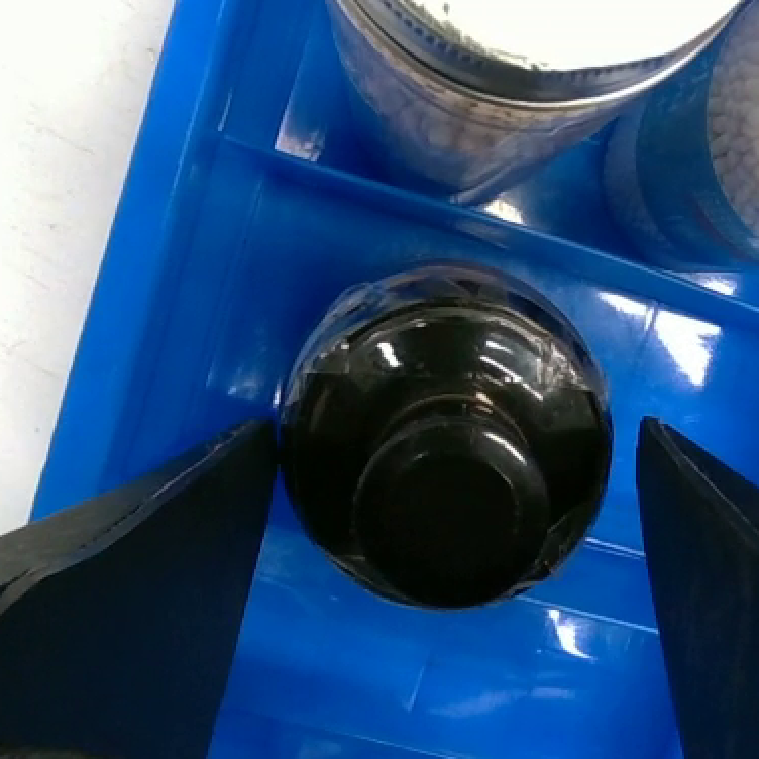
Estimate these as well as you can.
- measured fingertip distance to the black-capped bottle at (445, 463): 5.0 cm
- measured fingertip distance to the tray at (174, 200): 7.1 cm
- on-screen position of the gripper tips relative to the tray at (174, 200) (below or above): below
